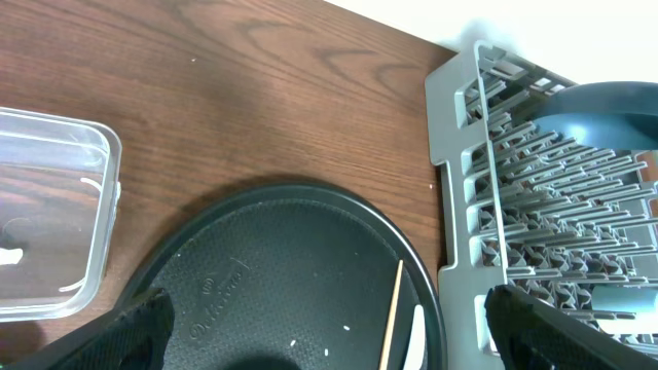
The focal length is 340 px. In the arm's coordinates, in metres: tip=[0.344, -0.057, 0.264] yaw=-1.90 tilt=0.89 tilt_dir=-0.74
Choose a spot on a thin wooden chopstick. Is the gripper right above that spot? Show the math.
Thin wooden chopstick: at (398, 275)
Where the gripper would land: (206, 299)
Gap right in the picture ≈ 0.226 m
Gap up in the picture ≈ 0.032 m
Picture right, in the arm's axes = (cos(yaw), sin(yaw)) = (cos(-1.90), sin(-1.90)) = (-0.323, -0.946)
Picture up, in the arm's axes = (-sin(yaw), cos(yaw)) = (0.946, -0.323)
Move = gap right * picture right + gap up * picture up = 0.226 * (-0.323, -0.946) + 0.032 * (0.946, -0.323) = (-0.043, -0.224) m
Goal = tip + move = (0.344, -0.057) + (-0.043, -0.224) = (0.301, -0.281) m
Length of the move = sqrt((-0.043)^2 + (-0.224)^2) = 0.228 m
Lined up (within 0.02 m)? 0.228 >= 0.02, so no
